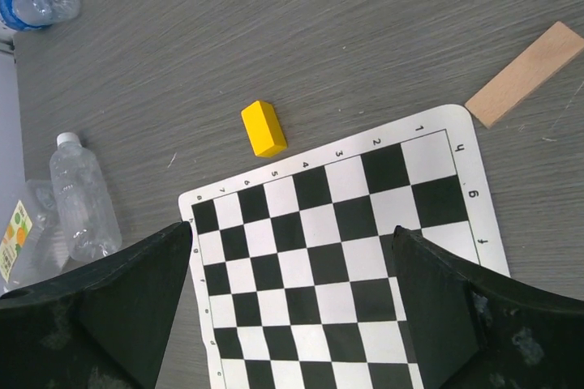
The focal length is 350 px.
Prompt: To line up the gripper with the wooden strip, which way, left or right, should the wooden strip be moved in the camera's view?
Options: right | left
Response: left

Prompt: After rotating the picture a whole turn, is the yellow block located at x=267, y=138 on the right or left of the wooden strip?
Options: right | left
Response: left

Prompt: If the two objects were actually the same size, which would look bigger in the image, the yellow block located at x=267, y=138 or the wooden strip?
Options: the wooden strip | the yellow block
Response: the wooden strip

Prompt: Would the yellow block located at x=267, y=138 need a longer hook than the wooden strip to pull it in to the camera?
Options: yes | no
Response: yes

